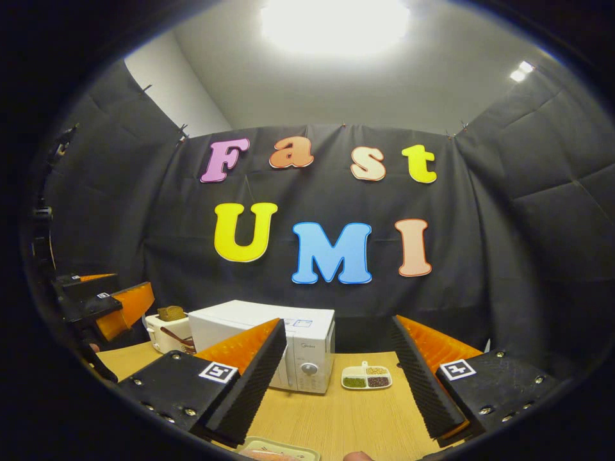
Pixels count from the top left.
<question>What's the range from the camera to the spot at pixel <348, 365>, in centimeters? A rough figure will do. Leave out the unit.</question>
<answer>60</answer>
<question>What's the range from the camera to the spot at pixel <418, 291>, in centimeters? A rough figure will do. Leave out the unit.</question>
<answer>78</answer>
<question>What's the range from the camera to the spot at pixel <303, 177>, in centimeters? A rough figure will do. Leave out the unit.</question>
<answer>96</answer>
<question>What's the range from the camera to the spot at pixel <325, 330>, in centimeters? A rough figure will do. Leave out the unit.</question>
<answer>47</answer>
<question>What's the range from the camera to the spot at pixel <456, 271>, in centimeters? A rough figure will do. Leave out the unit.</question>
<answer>74</answer>
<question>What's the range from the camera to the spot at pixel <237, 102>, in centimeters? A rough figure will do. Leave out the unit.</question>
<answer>193</answer>
